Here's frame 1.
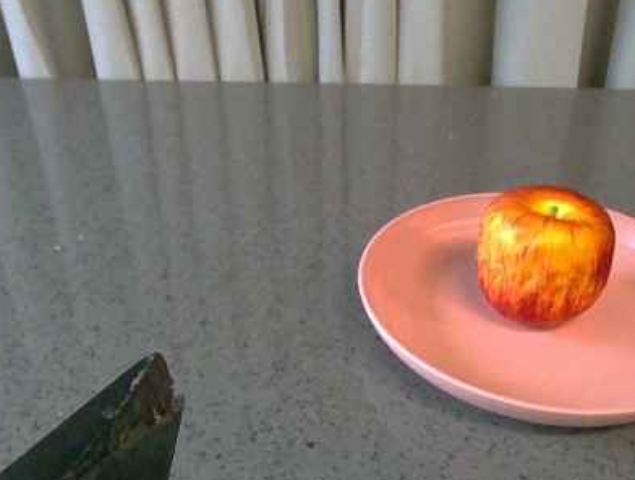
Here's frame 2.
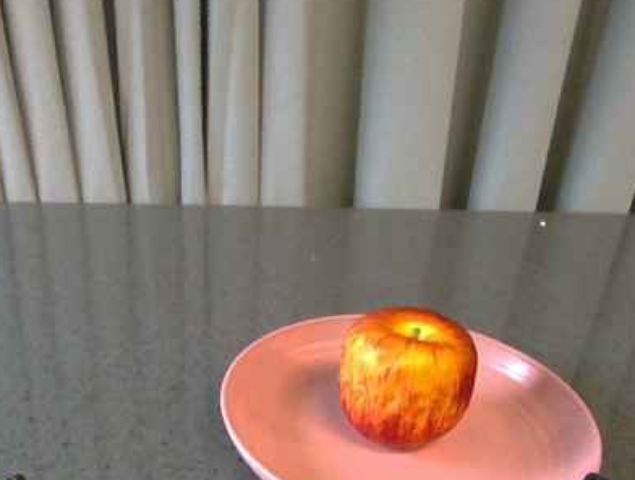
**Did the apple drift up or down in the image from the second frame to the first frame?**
Up

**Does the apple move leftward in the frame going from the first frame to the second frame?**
Yes

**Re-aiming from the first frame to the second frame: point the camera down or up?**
Up

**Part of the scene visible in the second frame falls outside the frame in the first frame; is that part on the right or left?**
Right

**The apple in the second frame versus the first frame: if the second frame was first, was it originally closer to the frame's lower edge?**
Yes

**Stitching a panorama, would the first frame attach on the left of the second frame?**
Yes

